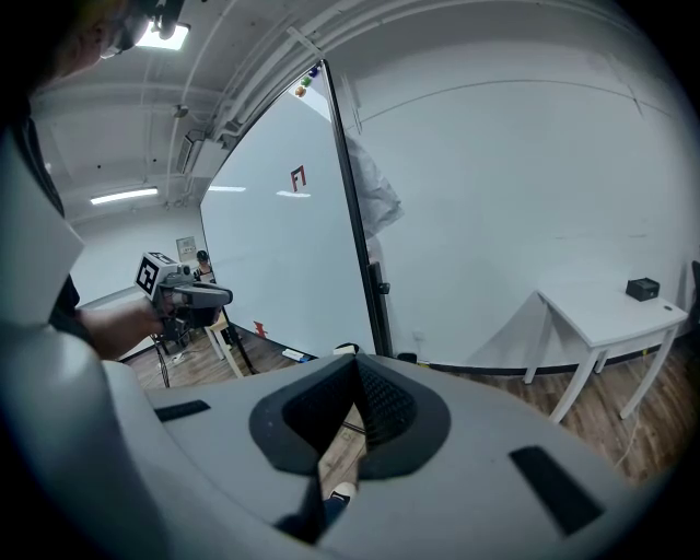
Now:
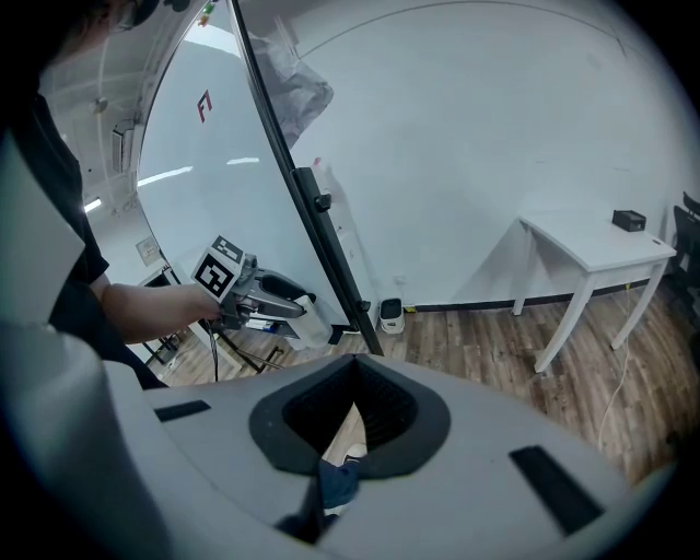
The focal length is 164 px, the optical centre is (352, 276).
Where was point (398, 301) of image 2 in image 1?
[414, 356]
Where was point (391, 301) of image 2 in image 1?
[407, 355]
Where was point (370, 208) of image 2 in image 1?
[402, 267]
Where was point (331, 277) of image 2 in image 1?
[376, 336]
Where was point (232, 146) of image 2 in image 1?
[321, 224]
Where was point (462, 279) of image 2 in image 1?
[478, 344]
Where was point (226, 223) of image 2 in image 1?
[298, 274]
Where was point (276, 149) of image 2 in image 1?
[358, 243]
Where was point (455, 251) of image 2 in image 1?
[475, 316]
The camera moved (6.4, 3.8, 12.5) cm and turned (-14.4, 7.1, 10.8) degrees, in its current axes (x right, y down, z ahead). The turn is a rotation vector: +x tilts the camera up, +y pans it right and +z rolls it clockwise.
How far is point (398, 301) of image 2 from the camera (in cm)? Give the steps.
Same point in image 1: (414, 356)
Lens distortion: too large to triangulate
Depth by eye ≈ 137.3 cm
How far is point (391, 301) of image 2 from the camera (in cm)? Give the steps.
Same point in image 1: (407, 355)
Lens distortion: small
Corrected for the turn = (407, 355) rotated by (14.4, -7.1, -10.8) degrees = (391, 299)
Parallax in y = 299 - 301 = -2 px, too small to triangulate
Depth by eye ≈ 140.3 cm
